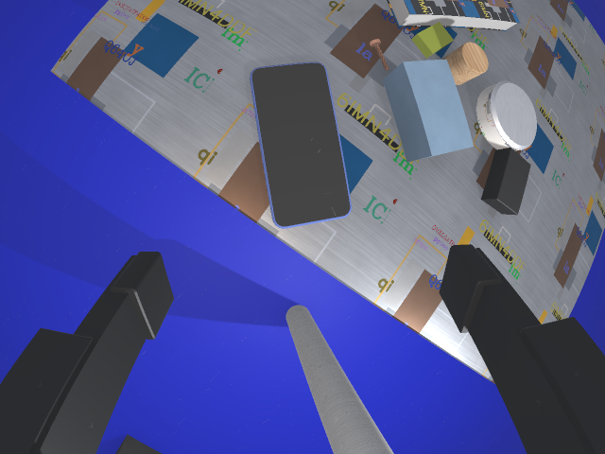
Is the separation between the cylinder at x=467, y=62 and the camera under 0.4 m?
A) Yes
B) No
A)
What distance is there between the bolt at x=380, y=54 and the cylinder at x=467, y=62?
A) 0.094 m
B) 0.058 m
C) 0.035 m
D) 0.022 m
A)
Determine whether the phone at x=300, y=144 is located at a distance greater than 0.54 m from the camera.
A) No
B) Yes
A)
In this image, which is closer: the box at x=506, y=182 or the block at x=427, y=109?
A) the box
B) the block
B)
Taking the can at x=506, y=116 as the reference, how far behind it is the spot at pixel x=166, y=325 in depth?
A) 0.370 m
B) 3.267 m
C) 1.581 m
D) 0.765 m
D)
